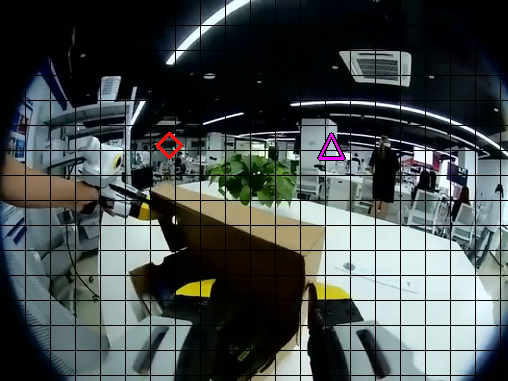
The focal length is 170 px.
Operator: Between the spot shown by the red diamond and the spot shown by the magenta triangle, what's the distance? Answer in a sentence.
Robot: A string stretched from the spot shown by the red diamond to the spot shown by the magenta triangle would measure 5.93 m.
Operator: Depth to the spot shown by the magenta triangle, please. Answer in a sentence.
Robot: The spot shown by the magenta triangle lies at roughly 5.10 m from the camera.
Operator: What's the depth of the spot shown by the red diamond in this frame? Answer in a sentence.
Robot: The spot shown by the red diamond appears at a camera distance of 5.44 m.
